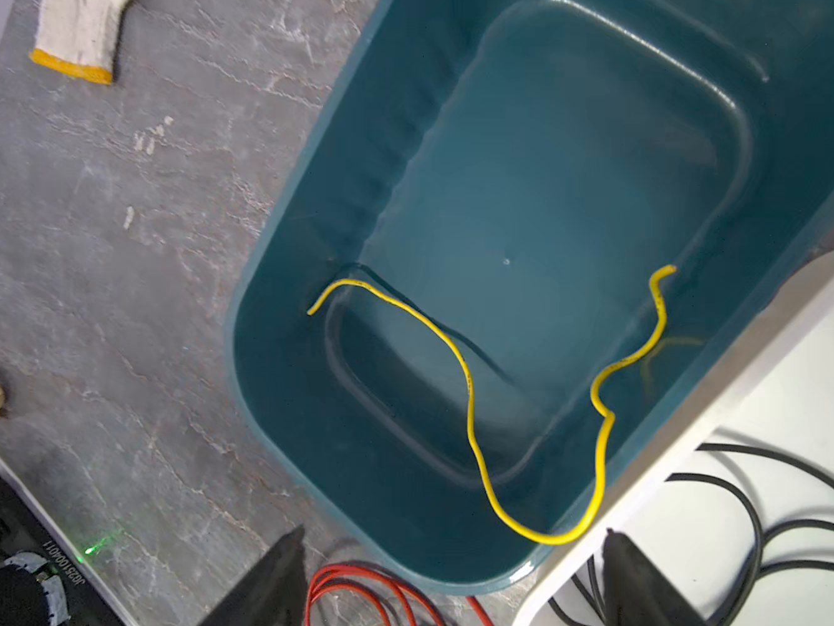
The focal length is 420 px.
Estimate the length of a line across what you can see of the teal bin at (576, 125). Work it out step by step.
True size ~ 16.4 cm
Edge pixels: (359, 41), (720, 354)
Size in pixels = sqrt((720 - 359)**2 + (354 - 41)**2) = 478 px
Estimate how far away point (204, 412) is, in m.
0.282
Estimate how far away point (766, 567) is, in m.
0.191
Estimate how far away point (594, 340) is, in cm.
20.3
